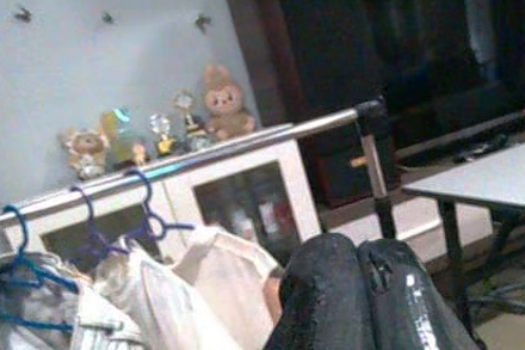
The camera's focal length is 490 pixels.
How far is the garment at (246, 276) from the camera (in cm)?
67.6
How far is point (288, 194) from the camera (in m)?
1.329
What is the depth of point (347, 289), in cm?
7.2
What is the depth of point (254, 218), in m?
1.314
